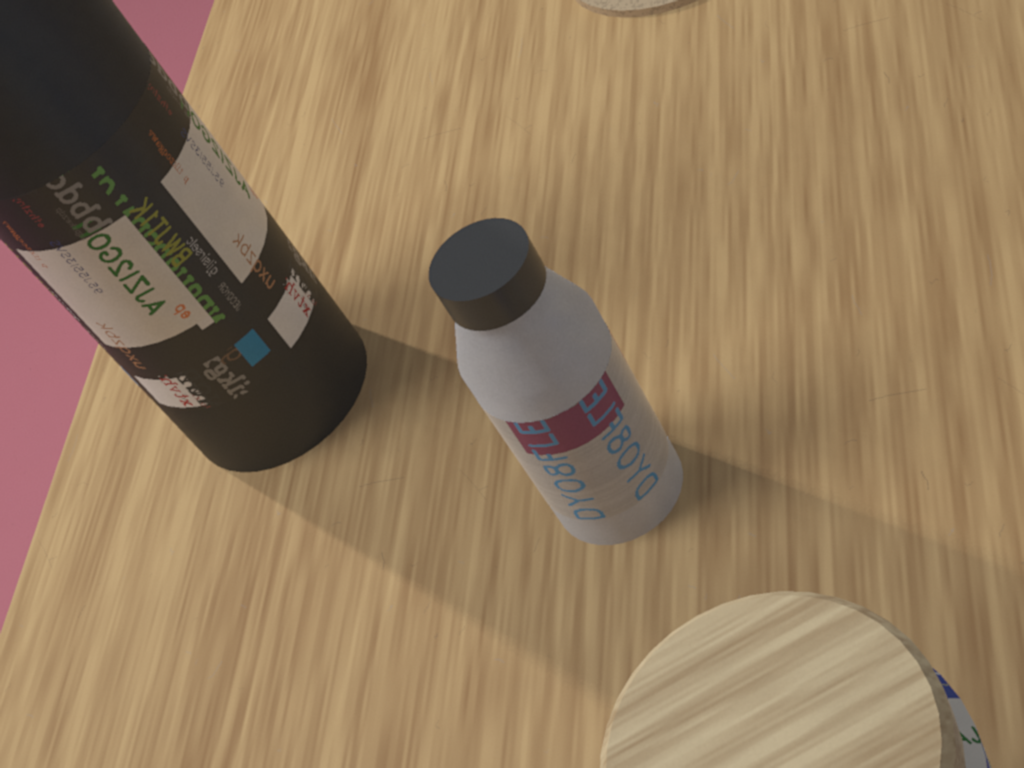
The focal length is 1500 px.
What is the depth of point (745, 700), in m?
0.28
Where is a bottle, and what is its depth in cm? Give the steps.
Position in the image: (555, 384)
Opposite edges: (492, 421), (614, 340)
Size in the image = √((614 - 492)² + (421 - 340)²) = 146 px
True size ≈ 4.2 cm
Depth = focal length × true size / size in the image = 1500 × 4.2 / 146 = 43.2 cm
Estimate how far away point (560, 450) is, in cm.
44.0
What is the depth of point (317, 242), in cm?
63.5
